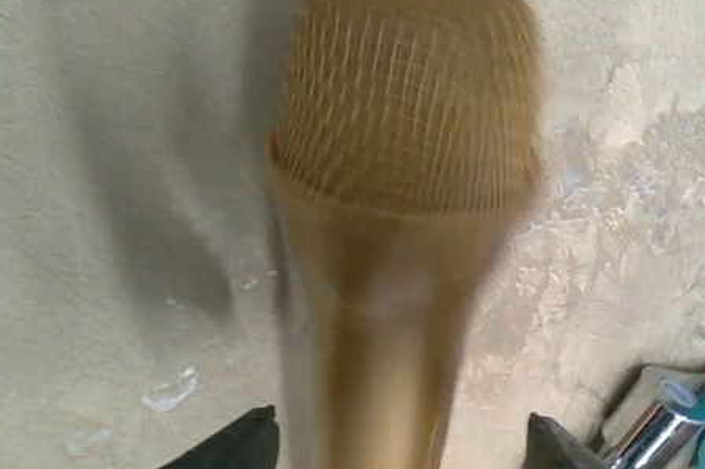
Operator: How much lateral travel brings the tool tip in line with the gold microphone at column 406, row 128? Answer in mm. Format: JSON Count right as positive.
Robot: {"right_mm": 2}
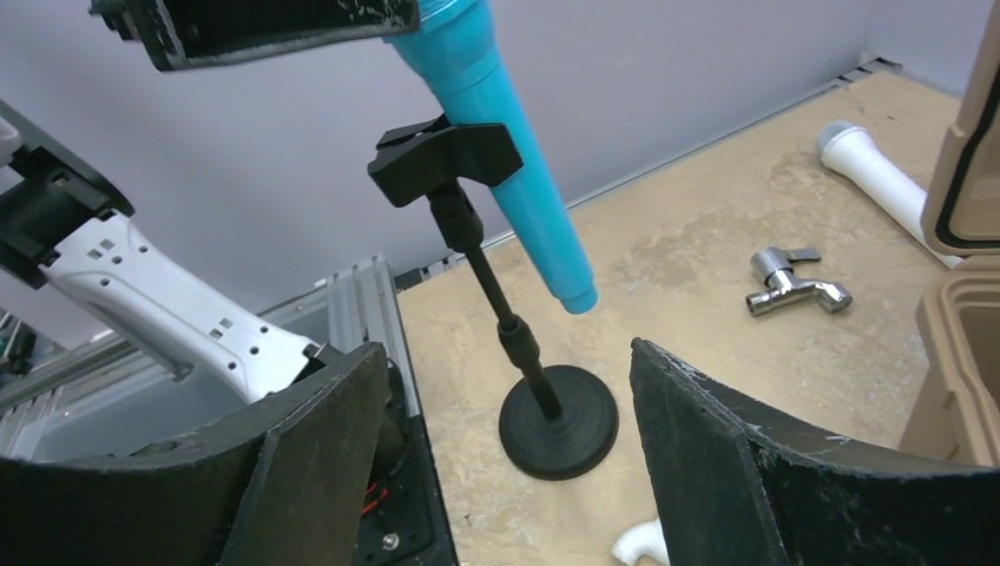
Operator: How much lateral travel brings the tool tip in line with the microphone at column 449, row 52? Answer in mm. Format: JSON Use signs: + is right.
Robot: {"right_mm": -22}
